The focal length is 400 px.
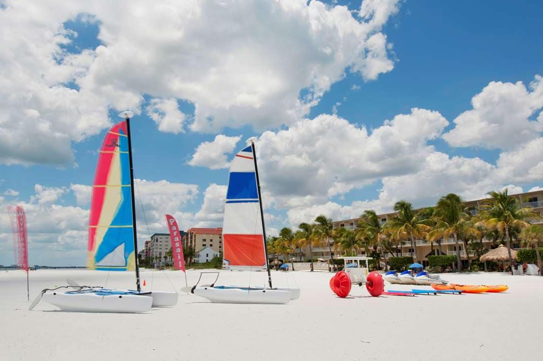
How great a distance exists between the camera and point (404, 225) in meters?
48.6

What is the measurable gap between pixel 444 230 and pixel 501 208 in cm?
624

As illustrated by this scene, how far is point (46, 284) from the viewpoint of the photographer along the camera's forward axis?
3967cm

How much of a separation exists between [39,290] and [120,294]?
63.1 ft

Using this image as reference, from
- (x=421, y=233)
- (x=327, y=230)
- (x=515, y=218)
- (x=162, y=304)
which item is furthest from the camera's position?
(x=327, y=230)

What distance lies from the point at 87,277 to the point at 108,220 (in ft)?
183

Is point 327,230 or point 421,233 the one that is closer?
point 421,233

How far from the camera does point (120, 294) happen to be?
1486 centimetres

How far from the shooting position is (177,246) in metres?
20.1

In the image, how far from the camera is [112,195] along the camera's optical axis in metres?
16.0

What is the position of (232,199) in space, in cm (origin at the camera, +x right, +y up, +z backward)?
(-183, -90, -1879)

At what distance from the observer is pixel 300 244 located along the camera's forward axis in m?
72.6

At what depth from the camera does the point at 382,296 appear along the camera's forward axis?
21.0m

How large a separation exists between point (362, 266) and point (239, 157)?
16.1 m

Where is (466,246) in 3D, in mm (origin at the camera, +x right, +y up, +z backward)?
(23112, -7860, -47859)

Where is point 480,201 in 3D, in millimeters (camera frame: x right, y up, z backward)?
(29104, -2980, -56515)

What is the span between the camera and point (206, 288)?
58.0 ft

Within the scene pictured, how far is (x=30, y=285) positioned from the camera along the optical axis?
37776mm

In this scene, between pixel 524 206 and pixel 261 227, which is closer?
pixel 261 227

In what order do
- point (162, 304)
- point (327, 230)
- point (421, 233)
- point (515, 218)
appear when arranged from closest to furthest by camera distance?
point (162, 304), point (515, 218), point (421, 233), point (327, 230)

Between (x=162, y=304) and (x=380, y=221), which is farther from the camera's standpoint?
(x=380, y=221)

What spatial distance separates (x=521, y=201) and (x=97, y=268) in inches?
2145

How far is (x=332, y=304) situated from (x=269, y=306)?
2.81 metres
